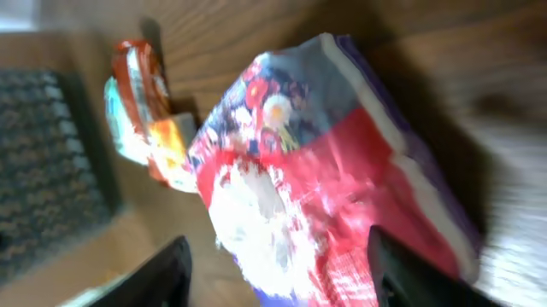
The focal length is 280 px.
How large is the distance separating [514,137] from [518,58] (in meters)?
0.028

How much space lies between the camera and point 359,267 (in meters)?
0.103

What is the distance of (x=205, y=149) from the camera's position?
5.68 inches

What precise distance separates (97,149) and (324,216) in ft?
2.014

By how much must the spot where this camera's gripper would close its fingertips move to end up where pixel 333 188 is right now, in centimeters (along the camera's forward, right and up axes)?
(0.7, 2.3, 2.1)

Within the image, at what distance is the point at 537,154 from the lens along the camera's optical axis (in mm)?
99

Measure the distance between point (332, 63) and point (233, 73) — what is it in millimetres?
113

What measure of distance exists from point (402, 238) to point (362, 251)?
15 mm

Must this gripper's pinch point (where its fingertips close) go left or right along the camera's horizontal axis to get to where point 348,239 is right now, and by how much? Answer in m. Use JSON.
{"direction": "right", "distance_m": 0.029}

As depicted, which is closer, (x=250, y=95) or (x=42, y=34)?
(x=250, y=95)

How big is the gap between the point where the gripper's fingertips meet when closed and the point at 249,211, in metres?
0.033

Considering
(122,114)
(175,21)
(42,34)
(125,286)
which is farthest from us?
(42,34)

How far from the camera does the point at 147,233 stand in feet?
1.847

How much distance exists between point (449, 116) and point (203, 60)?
0.183 m

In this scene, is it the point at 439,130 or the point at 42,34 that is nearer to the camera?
the point at 439,130

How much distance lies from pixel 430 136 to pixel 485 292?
3.01 inches

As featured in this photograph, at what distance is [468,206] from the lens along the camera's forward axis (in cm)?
12.0

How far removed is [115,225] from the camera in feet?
2.733

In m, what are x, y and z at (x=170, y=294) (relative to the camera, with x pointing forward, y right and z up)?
(0.083, -0.030, -0.043)

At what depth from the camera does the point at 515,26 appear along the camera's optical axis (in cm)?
9.3

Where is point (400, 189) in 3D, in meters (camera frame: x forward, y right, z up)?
(0.099, 0.046, -0.013)

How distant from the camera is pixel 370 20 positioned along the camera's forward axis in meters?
0.125

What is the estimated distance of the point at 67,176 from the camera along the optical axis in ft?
1.755

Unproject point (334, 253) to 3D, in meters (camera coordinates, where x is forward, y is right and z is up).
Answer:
(0.105, 0.024, -0.039)

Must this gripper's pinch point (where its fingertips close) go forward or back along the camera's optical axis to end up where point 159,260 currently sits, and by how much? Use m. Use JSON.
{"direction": "back", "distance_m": 0.020}

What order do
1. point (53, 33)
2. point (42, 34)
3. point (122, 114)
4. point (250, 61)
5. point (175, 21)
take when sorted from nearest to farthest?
point (250, 61), point (175, 21), point (122, 114), point (53, 33), point (42, 34)

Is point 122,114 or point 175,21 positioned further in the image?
point 122,114
